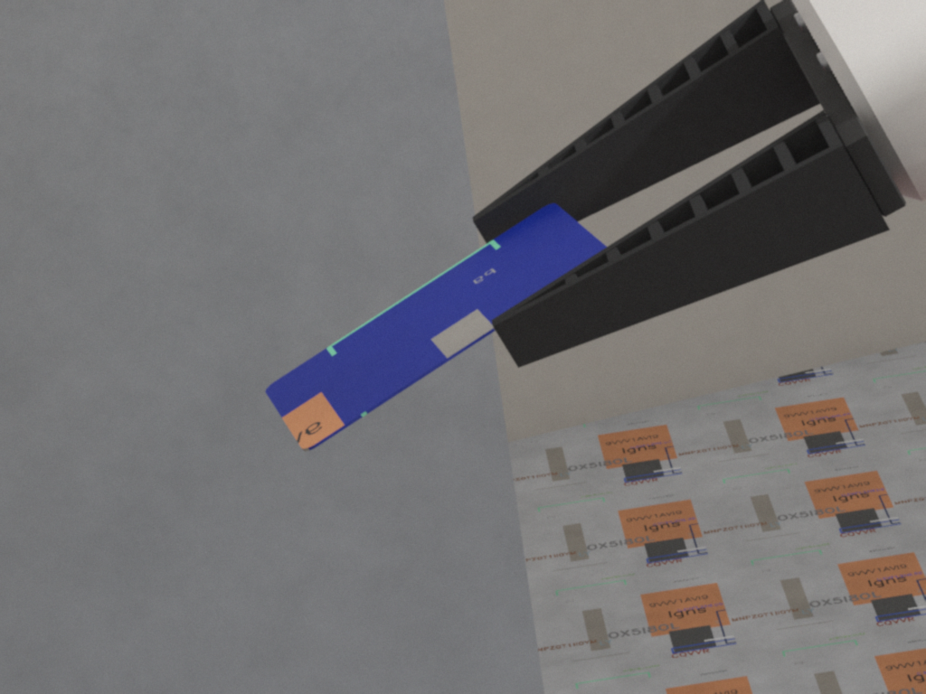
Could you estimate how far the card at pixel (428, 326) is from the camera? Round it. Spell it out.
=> seventy-nine centimetres
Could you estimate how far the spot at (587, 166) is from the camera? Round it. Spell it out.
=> eighty-two centimetres
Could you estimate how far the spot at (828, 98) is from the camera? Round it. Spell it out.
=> seventy-five centimetres
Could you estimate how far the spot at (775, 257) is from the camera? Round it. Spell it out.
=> seventy-three centimetres
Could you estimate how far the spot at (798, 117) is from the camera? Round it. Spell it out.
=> three hundred forty-four centimetres
